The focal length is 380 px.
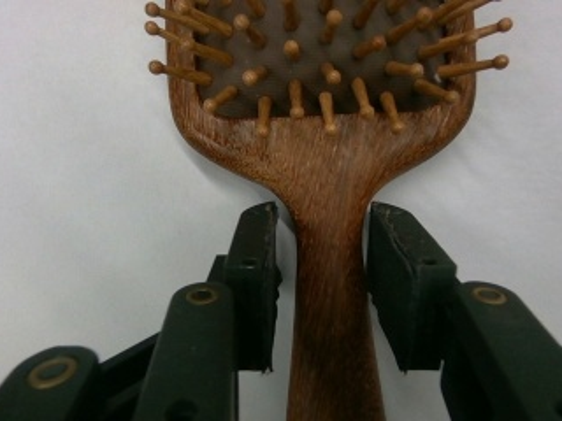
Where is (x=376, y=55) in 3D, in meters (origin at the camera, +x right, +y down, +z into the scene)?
(0.020, -0.032, 0.078)

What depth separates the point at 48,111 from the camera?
116mm

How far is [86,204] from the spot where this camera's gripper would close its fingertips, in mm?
69

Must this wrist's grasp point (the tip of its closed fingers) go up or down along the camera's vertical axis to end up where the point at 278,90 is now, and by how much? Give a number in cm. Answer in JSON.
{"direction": "up", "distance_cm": 3.2}

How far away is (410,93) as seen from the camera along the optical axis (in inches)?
3.21

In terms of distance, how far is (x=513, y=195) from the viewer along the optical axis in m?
0.110

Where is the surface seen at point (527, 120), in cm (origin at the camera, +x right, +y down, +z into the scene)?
(7.4, -2.7, 11.2)

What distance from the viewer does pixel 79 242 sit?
112 mm

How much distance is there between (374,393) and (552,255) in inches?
2.76

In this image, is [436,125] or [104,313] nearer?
[436,125]

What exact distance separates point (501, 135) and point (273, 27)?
77mm

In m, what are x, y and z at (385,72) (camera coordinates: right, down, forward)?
(0.022, -0.029, 0.079)

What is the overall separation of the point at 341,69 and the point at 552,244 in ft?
0.272

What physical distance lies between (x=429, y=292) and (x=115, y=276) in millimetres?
87

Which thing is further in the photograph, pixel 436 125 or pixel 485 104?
pixel 485 104

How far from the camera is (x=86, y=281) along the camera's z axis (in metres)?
0.112

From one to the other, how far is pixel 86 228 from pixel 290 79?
0.245 feet

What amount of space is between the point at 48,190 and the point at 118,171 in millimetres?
21

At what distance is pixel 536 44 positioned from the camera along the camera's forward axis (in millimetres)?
114

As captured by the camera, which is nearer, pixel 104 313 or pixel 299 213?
pixel 299 213

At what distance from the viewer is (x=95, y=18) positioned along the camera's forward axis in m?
0.118

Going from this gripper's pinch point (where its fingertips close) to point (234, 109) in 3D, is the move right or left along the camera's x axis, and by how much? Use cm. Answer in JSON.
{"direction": "left", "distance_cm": 2.2}

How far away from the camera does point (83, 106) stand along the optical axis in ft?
0.379

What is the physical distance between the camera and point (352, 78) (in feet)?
0.262

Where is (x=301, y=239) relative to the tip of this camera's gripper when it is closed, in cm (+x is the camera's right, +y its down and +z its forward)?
(-0.7, 0.0, -2.7)
